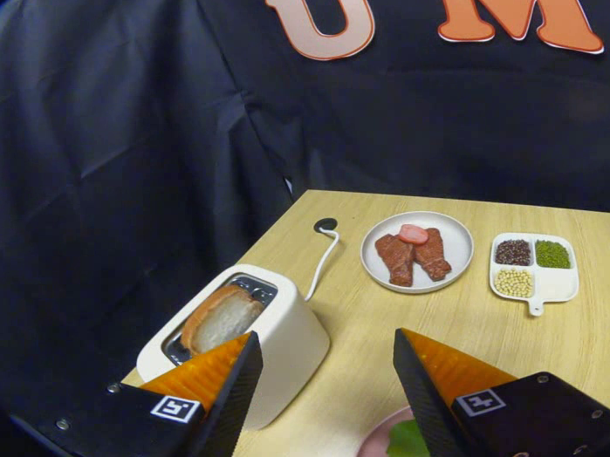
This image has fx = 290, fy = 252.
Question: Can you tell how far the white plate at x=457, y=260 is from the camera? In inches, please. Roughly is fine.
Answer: Roughly 17 in from the viewpoint.

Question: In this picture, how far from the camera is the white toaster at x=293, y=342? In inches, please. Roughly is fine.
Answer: 12 in, roughly.

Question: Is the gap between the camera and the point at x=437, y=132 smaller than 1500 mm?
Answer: Yep

